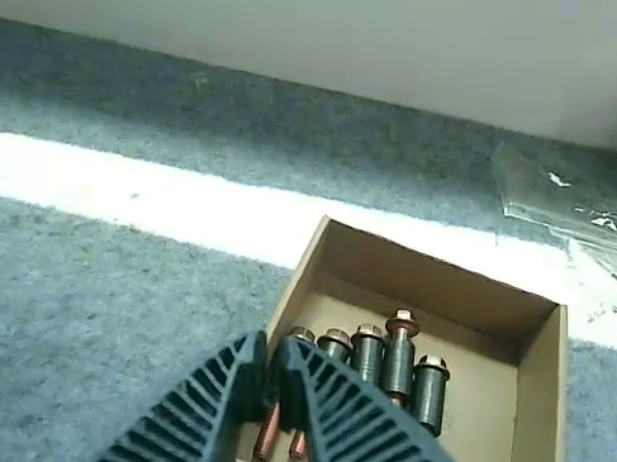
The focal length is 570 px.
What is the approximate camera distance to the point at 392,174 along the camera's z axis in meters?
0.454

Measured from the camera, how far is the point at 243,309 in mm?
347

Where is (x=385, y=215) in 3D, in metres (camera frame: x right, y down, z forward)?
(0.057, -0.011, 0.422)

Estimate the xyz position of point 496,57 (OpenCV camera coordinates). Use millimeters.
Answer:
(154, -143, 474)

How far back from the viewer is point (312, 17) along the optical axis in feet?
1.541

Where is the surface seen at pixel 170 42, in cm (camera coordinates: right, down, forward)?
(-12.0, -16.4, 50.3)

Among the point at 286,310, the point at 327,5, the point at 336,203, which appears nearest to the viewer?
the point at 286,310

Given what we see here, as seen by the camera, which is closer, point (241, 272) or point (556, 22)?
point (241, 272)

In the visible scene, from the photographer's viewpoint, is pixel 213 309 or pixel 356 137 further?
pixel 356 137

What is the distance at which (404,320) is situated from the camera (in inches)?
13.22

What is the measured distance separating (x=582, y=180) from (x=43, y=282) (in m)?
0.423

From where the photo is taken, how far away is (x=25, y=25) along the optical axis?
0.499 meters

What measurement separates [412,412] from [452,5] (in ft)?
1.023

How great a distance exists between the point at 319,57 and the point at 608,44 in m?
0.230

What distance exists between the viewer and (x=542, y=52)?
0.465 m

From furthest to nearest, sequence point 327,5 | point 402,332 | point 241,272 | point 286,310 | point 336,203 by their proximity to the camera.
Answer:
1. point 327,5
2. point 336,203
3. point 241,272
4. point 402,332
5. point 286,310

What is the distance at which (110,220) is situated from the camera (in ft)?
1.230

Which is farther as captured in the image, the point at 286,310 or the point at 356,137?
the point at 356,137

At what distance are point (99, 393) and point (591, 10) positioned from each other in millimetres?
432

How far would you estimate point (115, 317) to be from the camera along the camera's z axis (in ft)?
1.079

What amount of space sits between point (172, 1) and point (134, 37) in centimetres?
5.2

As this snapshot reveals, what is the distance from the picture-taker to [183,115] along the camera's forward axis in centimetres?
45.8
